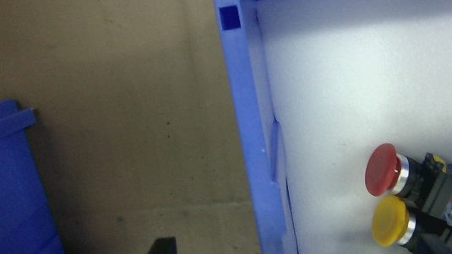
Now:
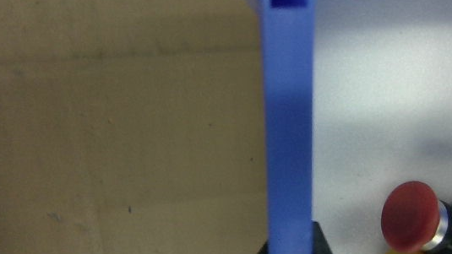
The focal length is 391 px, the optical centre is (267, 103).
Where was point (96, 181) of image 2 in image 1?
out of view
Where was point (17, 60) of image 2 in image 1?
[193, 219]
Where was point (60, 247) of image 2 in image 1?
out of view
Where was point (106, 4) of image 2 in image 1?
hidden
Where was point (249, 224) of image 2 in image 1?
out of view
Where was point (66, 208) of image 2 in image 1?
out of view
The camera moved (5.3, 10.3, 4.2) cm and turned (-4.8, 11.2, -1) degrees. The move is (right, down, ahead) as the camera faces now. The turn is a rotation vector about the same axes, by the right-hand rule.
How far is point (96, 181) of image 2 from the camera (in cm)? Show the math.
In image 1: out of view, so can't triangulate
Estimated depth ≈ 32.5 cm
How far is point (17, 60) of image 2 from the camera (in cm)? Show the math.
In image 1: (193, 219)
Lens distortion: small
Corrected for the turn = (193, 219) rotated by (4.8, -11.2, 1) degrees = (110, 188)
Shift in y = 188 - 60 = 128 px
Pixels from centre = 188 - 103 = 85 px
Depth = (focal length · move down - pixels from centre · move ahead) / shift = (391 · 10.3 - 85 · 4.2) / 128 = (4027.3 - 357) / 128 = 3670.3 / 128 = 28.7 cm
